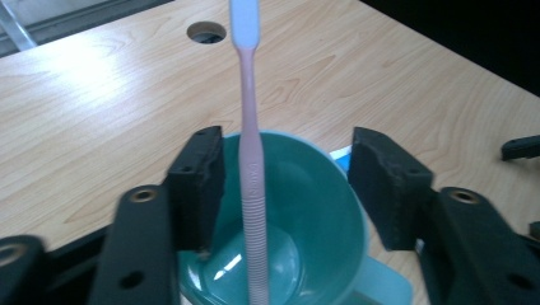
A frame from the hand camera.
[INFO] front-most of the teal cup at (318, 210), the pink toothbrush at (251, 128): the pink toothbrush
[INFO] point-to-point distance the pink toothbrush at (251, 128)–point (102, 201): 15.7 cm
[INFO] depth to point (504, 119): 32.1 cm
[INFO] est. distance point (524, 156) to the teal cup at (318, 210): 25.0 cm
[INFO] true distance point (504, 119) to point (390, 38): 17.4 cm
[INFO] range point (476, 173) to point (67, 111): 39.6 cm
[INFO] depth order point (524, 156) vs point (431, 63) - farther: point (431, 63)
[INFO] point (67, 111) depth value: 25.5 cm
